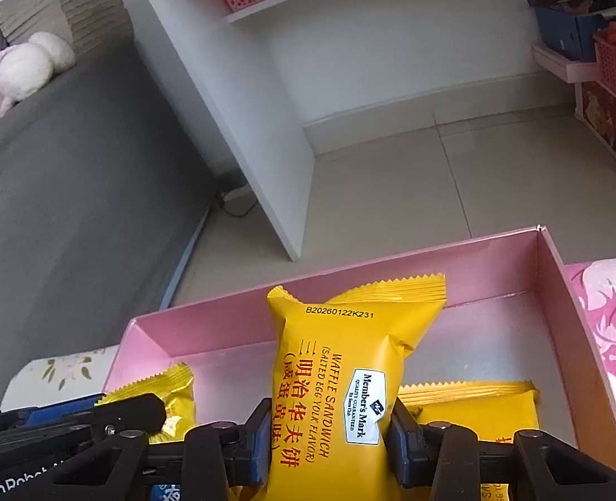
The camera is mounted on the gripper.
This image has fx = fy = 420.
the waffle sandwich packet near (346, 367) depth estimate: 0.114 m
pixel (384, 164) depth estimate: 0.957 m
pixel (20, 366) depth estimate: 0.455 m
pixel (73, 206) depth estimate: 0.606 m
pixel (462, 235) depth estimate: 0.703 m
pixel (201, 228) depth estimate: 0.970 m
